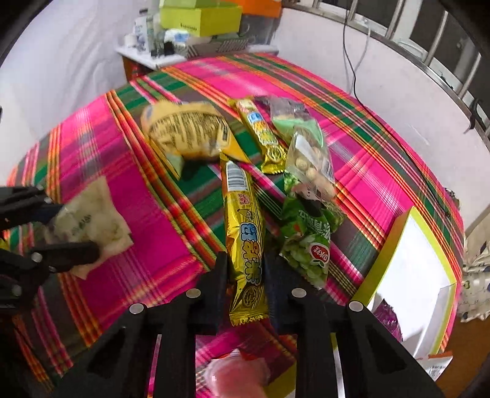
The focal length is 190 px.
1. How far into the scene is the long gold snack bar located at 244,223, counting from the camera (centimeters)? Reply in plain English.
The depth of the long gold snack bar located at 244,223 is 12.2 cm.
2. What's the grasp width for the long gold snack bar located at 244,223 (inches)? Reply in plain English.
Side to side, the width of the long gold snack bar located at 244,223 is about 0.9 in.
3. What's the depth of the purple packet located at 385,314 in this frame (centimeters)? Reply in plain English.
The estimated depth of the purple packet located at 385,314 from the camera is 9.9 cm.
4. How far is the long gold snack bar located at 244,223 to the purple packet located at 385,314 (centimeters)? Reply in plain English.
Straight-line distance, the long gold snack bar located at 244,223 to the purple packet located at 385,314: 13.5 cm.
